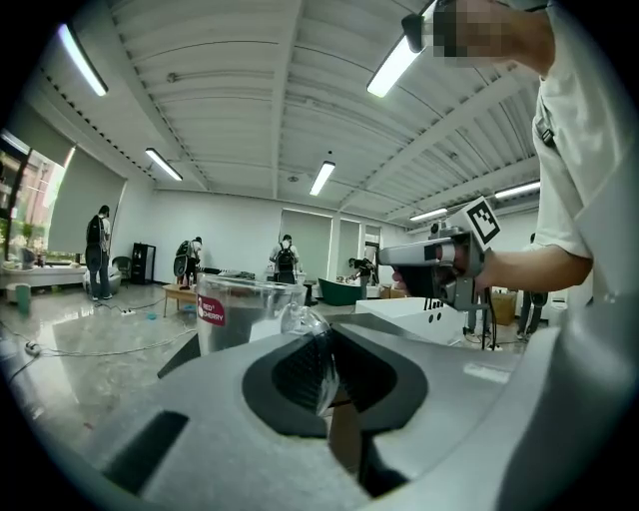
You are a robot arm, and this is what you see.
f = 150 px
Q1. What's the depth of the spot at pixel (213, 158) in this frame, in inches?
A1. ~92.2 in

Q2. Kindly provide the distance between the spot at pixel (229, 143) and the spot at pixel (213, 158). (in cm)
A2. ~68.3 cm

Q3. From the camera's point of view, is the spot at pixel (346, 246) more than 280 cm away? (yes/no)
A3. yes

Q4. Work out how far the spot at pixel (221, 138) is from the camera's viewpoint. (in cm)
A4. ~186.4 cm

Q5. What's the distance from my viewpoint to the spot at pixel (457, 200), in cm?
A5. ~307.0 cm

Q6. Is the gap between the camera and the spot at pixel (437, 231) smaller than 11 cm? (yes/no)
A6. no

